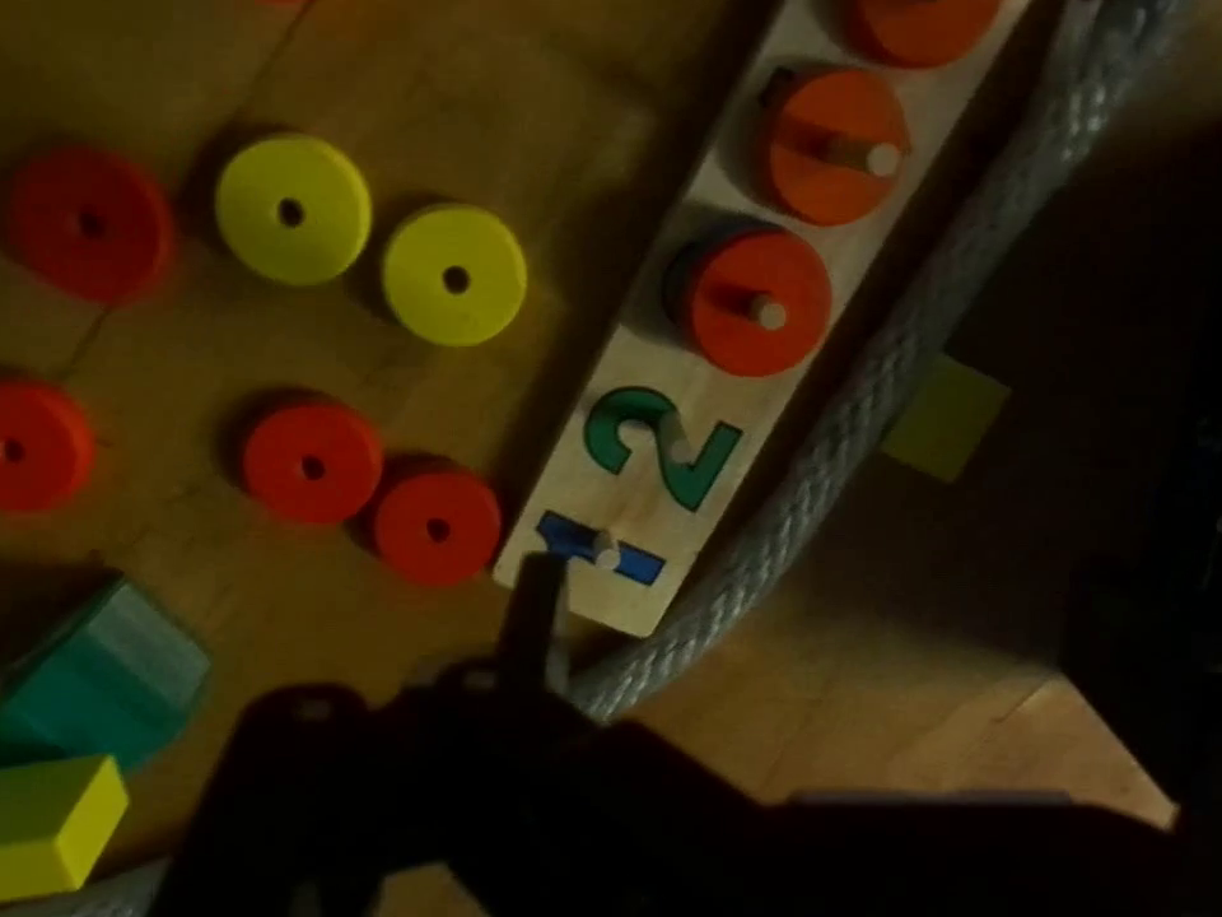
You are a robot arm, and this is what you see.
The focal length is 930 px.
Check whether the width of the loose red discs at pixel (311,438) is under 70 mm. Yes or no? Yes.
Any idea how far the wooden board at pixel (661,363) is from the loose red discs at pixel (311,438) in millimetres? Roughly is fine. 97 mm.
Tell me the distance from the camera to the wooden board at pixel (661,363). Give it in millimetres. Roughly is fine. 254 mm.
